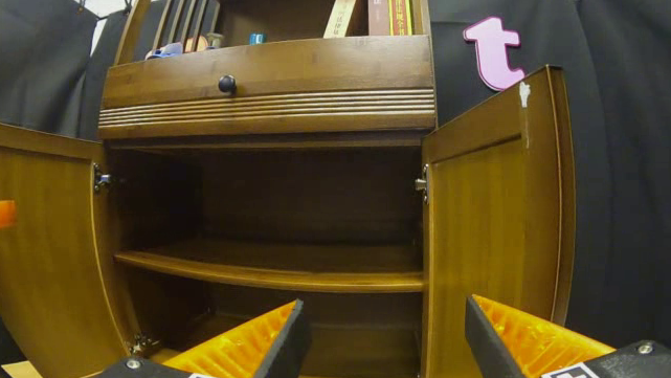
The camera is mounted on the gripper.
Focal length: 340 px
In this image, the depth of point [206, 80] is roughly 18.7 in.
From the lens, point [158, 102] is about 19.3 in away.
Between point [280, 129] and point [241, 43], the greater distance from the camera belongs to point [241, 43].
Point [129, 177] lies at roughly 23.7 in from the camera.
The photo places point [630, 20] at a depth of 24.3 in.
Point [442, 259] sits 15.0 in from the camera.
